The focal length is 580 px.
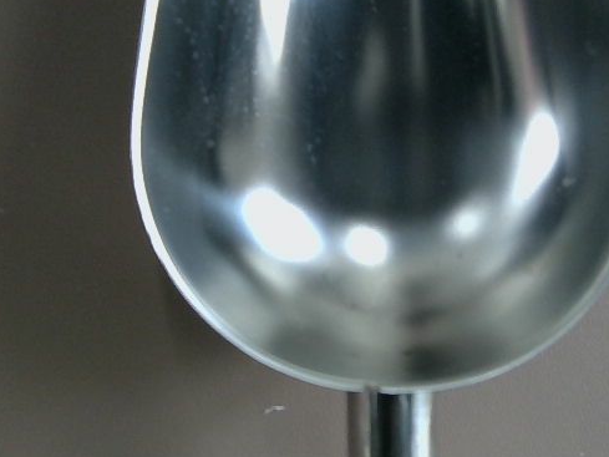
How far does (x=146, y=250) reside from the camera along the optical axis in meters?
0.158

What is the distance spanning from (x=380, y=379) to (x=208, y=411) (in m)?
0.077

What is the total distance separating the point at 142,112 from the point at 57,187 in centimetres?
4.1

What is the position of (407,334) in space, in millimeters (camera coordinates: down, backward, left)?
(23, -122, -22)

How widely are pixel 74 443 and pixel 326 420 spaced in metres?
0.073

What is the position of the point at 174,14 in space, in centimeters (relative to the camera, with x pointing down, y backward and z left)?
(-4.7, -12.8, 2.8)

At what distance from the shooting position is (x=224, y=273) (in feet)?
0.415

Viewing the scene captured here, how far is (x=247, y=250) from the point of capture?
13.0 cm

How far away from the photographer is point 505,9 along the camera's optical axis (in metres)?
0.132

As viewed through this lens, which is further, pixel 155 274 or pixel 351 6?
pixel 155 274

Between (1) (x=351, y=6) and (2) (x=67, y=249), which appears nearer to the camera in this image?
(1) (x=351, y=6)

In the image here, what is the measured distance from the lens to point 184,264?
0.408 feet

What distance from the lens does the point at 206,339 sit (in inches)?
6.42

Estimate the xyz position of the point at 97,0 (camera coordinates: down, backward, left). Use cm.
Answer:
(-5.6, -14.6, 5.1)

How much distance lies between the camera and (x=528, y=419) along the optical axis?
17.0cm

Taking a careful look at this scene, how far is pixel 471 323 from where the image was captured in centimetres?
12.5

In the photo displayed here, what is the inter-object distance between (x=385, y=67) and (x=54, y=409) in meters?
0.130

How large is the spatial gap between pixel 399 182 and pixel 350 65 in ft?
0.097

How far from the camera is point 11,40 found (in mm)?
147

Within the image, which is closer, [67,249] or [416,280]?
[416,280]

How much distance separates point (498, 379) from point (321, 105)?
0.317 ft
